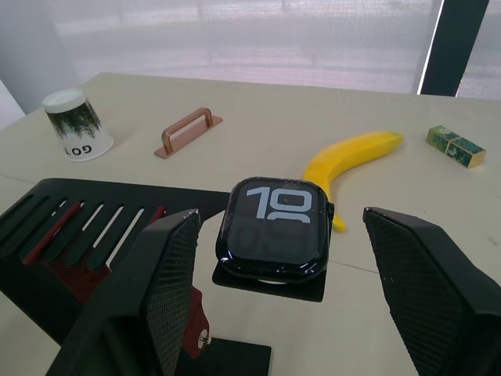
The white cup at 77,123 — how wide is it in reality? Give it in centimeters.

6.4 centimeters

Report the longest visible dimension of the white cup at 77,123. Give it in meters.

0.112 meters

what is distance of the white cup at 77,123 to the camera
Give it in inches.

17.9 inches

